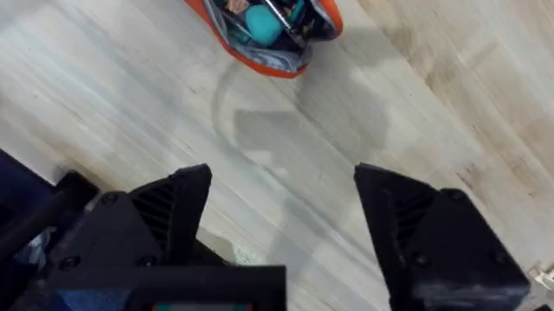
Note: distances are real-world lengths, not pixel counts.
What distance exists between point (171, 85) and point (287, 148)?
167mm

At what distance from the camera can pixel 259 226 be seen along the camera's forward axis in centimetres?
46.5

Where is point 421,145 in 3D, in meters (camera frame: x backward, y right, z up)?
(-0.423, 0.189, 0.007)

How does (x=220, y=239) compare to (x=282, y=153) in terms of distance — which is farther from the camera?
(x=220, y=239)

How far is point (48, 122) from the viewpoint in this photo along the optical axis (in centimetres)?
40.7

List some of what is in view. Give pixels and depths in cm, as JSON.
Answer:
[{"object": "bag", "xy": [259, 53], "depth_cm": 32.6}]

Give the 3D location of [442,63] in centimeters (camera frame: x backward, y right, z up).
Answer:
(-38.6, 19.8, 10.7)

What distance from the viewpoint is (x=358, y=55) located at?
0.382m

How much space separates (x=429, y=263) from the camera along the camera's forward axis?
0.103 metres

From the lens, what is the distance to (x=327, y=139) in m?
0.419

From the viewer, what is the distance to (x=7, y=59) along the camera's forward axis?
37.9cm

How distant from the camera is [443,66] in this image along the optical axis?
0.388 metres

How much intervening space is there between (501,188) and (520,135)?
80 millimetres

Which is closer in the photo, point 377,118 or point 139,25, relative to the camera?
point 139,25

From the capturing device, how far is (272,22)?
1.098ft

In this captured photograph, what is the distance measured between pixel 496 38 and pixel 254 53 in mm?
291

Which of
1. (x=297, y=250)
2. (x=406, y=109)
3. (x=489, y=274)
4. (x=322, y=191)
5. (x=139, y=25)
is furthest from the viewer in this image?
(x=297, y=250)

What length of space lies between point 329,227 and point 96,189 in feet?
1.096
